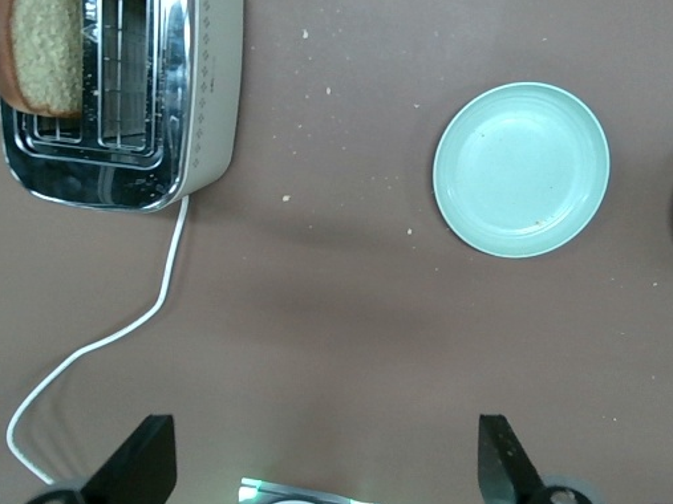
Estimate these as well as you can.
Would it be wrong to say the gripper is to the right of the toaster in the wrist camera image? no
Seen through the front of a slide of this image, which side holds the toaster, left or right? left
